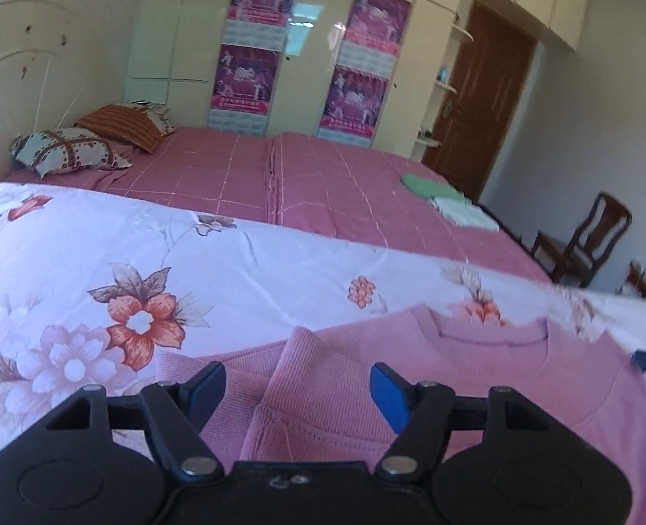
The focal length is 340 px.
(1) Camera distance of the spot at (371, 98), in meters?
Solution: 2.138 m
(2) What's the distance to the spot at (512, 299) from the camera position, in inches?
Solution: 13.1 in
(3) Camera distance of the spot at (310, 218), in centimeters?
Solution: 91.2 cm
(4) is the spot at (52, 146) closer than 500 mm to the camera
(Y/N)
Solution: N
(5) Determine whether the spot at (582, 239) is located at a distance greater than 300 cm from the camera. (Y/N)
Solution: N
